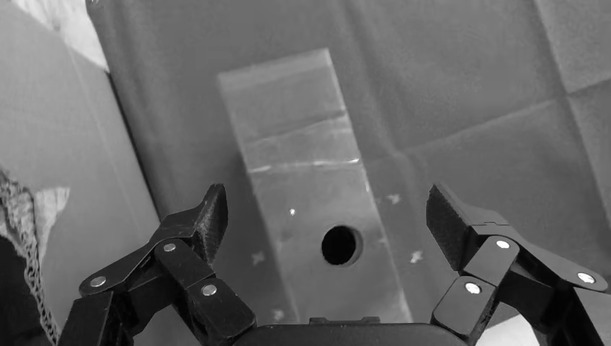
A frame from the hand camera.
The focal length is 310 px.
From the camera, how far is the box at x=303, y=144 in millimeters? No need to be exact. 141 millimeters.
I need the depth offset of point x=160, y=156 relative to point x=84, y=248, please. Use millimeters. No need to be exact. 147 millimeters.
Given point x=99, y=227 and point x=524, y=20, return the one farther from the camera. Point x=524, y=20.
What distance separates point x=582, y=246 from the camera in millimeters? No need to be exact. 449 millimeters.
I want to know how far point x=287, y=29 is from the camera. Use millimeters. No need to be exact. 366 millimeters.
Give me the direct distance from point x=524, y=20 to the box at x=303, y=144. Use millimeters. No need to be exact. 444 millimeters.
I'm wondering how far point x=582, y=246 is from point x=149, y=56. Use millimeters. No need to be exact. 626 millimeters.
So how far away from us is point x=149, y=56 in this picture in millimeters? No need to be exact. 342 millimeters.
